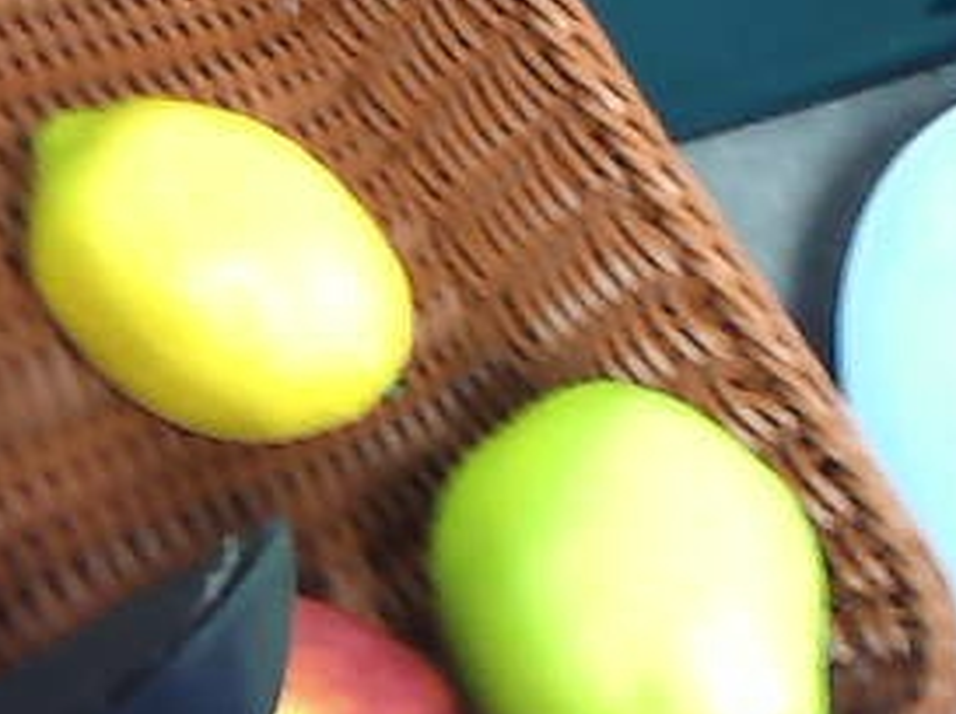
To bring the lemon to the yellow-green apple, should the robot move it toward the left or the right side of the image?
A: left B: right
B: right
Can you confirm whether the lemon is wider than 8.3 cm?
A: No B: Yes
A: No
If someone slid the lemon over to the yellow-green apple, would it travel up or down in the frame?
A: up B: down
B: down
